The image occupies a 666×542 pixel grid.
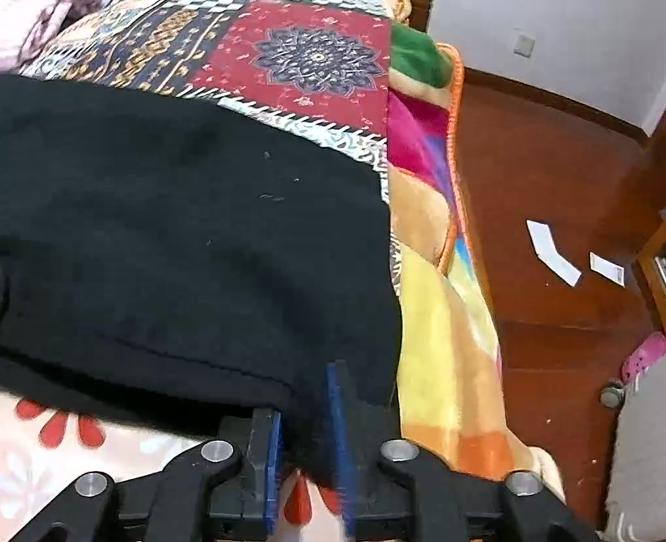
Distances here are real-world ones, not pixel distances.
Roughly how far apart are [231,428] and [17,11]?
0.559m

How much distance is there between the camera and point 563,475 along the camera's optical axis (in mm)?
655

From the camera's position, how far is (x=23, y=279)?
0.100m

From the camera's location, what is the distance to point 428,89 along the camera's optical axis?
1.276ft

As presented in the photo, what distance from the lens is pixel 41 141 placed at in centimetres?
14.8

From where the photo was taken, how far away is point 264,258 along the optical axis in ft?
0.450

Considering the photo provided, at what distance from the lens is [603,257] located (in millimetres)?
1053

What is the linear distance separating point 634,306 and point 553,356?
40.9cm

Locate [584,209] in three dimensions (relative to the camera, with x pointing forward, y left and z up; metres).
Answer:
(1.185, -0.864, 0.211)

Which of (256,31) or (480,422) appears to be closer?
(480,422)

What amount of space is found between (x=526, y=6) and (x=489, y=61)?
0.327 m

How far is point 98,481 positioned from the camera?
0.201 ft

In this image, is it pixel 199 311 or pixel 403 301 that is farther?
pixel 403 301

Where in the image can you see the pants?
[117, 234]

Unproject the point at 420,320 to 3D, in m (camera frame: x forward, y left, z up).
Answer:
(0.172, -0.038, -0.021)

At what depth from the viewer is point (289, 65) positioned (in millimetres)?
330

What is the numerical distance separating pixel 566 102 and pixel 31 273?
212.1cm

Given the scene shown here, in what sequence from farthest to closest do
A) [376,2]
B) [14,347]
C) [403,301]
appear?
[376,2] > [403,301] > [14,347]
